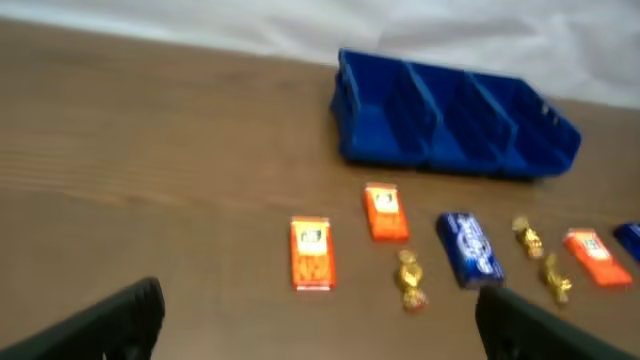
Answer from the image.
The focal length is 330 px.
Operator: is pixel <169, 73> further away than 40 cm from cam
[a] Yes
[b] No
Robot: a
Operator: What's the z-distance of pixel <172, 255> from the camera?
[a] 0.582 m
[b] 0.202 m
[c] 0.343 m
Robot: c
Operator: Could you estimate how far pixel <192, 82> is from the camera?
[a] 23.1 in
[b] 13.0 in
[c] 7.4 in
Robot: a
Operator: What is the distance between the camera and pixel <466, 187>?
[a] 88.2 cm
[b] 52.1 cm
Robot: b
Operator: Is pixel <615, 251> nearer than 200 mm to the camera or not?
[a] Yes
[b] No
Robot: b
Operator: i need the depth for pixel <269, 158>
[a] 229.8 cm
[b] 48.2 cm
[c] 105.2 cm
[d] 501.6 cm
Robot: b
